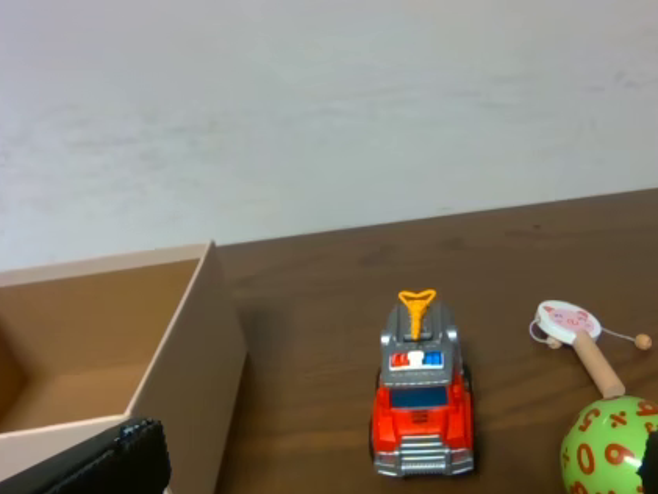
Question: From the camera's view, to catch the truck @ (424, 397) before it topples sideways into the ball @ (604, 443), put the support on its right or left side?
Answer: right

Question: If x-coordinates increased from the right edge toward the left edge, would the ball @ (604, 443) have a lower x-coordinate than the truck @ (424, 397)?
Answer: yes

